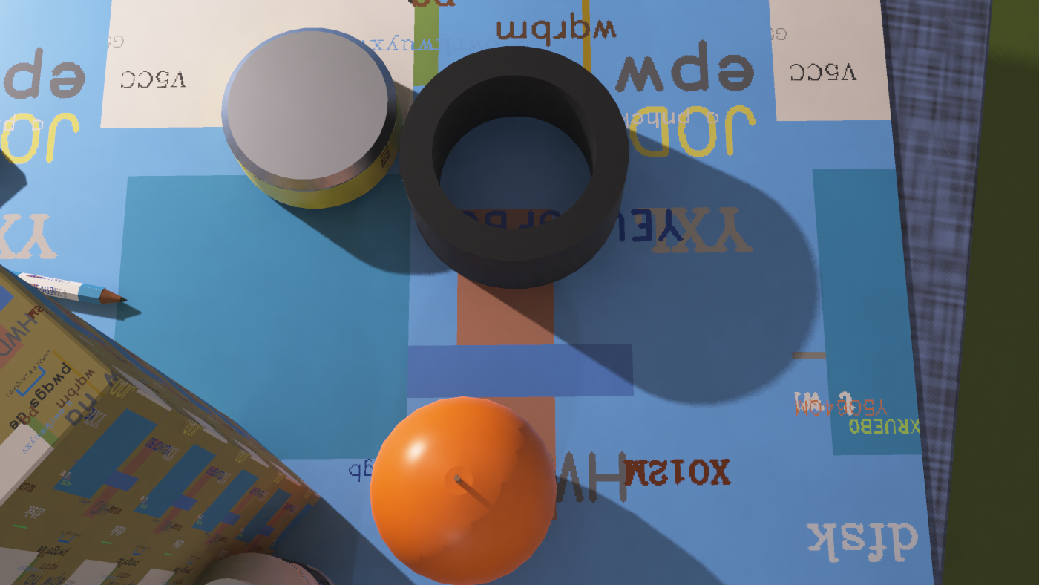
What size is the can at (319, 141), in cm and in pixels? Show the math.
Physical span ≈ 8.8 cm
Edges: (283, 33), (340, 204)
Span in the image = √((340 − 283)² + (204 − 33)²) = 180 px
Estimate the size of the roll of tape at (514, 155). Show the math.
Physical span ≈ 11.4 cm
Edges: (514, 46), (514, 288)
Span in the image = 288 − 46 = 242 px
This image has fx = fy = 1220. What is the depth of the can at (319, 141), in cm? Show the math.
Distance = focal length × physical span ÷ span in the image = 1220 × 8.8 ÷ 180 = 59.6 cm
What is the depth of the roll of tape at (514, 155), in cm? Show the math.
Distance = focal length × physical span ÷ span in the image = 1220 × 11.4 ÷ 242 = 57.5 cm
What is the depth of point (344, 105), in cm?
58.3
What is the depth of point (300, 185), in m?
0.575
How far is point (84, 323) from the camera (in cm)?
37.1
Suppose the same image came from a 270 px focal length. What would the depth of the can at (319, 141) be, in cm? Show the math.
Distance = focal length × physical span ÷ span in the image = 270 × 8.8 ÷ 180 = 13.2 cm
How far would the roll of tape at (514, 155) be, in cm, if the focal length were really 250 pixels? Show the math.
Distance = focal length × physical span ÷ span in the image = 250 × 11.4 ÷ 242 = 11.8 cm
